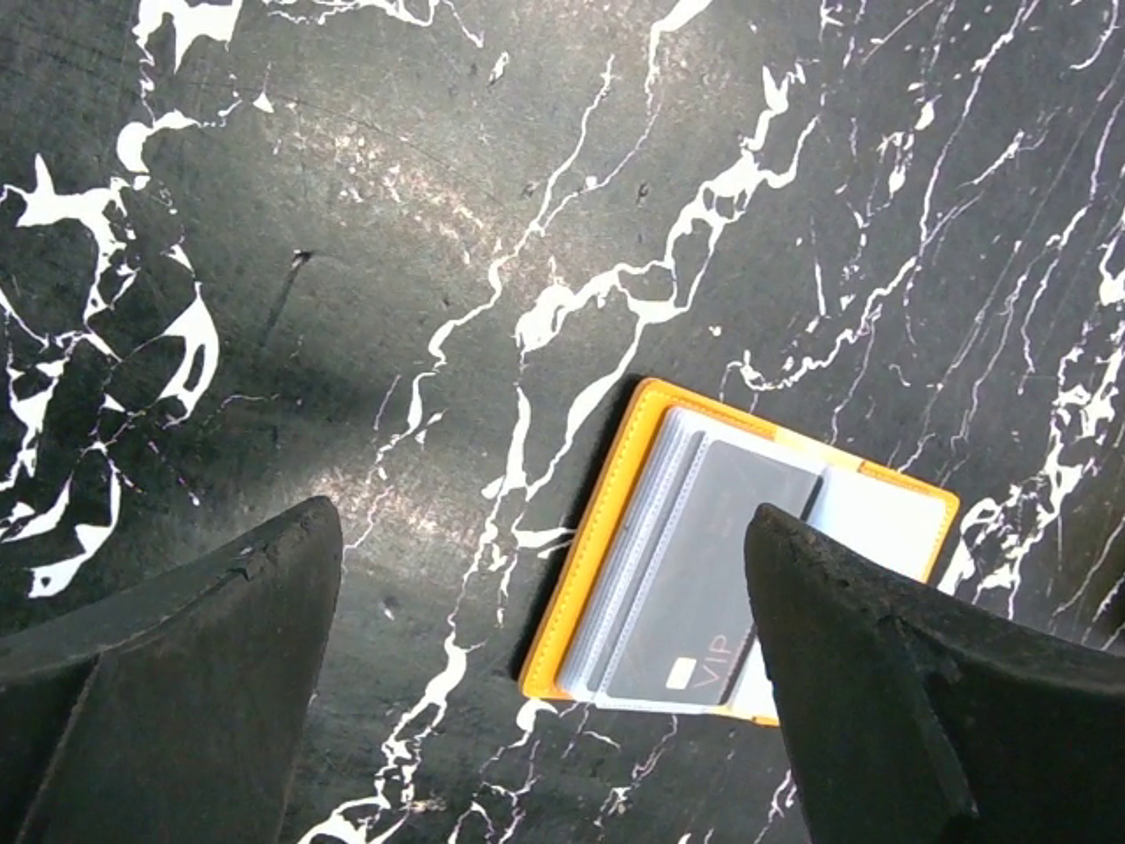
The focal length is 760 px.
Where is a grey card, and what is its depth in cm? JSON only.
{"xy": [688, 632], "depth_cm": 24.2}
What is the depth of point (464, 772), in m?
0.24
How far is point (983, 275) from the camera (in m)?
0.28
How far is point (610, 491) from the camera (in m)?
0.22
